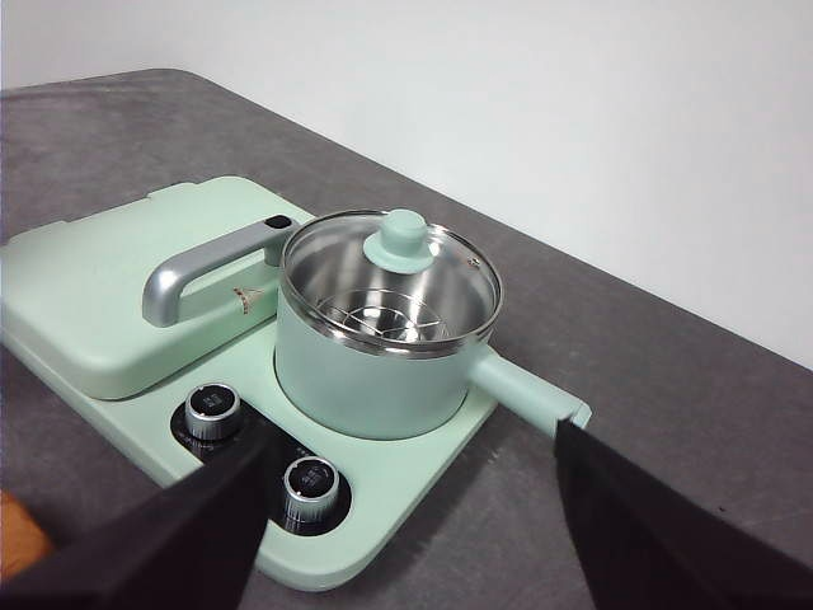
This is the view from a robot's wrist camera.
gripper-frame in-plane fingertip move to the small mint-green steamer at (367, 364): 31 millimetres to the left, 91 millimetres down.
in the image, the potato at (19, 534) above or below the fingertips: Below.
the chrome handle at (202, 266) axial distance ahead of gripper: 277 millimetres.
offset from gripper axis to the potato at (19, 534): 216 millimetres to the left, 157 millimetres down.
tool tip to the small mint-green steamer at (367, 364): 232 millimetres.
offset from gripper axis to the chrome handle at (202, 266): 149 millimetres to the left, 48 millimetres down.
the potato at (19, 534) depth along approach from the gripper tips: 140 millimetres.
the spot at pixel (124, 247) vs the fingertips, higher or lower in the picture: Higher.
